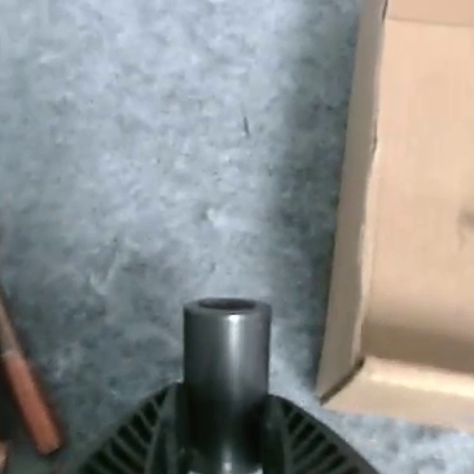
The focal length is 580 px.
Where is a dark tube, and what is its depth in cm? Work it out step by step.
Location: (225, 329)
Opposite edges: (185, 387), (267, 387)
Size in the image = 267 - 185 = 82 px
Actual size ≈ 1.8 cm
Distance from the camera = focal length · actual size / size in the image = 580 · 1.8 / 82 = 12.7 cm
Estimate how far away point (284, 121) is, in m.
0.201
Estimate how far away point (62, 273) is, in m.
0.180
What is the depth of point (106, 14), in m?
0.211
